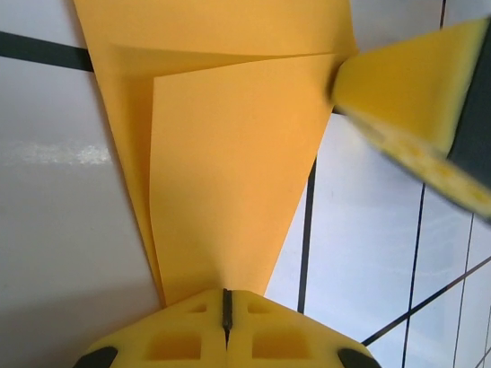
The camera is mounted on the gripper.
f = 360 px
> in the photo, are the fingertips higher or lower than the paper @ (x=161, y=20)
lower
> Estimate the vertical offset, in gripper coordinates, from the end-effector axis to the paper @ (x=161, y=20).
2.7 inches up
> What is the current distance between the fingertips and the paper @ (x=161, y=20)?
roughly 2.8 inches
